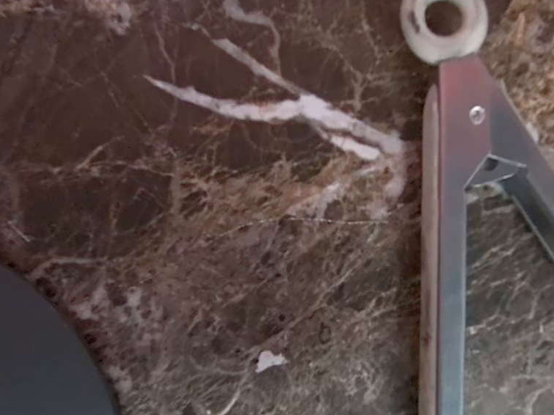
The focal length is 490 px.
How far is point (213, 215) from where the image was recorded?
154 mm

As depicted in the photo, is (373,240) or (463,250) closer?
(463,250)

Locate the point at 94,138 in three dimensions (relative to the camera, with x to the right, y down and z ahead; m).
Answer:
(-0.051, -0.018, 0.161)

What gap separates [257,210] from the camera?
15.2 cm

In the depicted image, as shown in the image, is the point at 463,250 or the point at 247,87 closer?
the point at 463,250

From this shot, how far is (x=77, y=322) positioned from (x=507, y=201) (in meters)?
0.132

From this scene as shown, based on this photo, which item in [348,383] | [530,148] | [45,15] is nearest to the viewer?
[530,148]

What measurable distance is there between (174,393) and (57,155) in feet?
0.242

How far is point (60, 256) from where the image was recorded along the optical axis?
0.159 metres

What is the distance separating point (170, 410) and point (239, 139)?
78 millimetres

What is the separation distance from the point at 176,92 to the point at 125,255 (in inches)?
1.87

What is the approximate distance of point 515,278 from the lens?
139 mm

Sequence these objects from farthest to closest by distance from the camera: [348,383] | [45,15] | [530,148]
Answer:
[45,15] → [348,383] → [530,148]

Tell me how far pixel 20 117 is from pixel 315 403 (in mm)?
116

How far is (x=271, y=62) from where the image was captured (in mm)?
155

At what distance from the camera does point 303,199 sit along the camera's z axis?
0.493 feet

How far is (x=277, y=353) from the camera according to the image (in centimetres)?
14.7

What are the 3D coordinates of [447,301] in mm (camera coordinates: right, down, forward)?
(45, 23, 123)

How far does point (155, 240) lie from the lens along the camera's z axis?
0.156m

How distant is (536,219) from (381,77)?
61mm

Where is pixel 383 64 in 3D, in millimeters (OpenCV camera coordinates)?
(33, -40, 151)

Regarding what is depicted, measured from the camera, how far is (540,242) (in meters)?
0.132

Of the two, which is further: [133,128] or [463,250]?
[133,128]
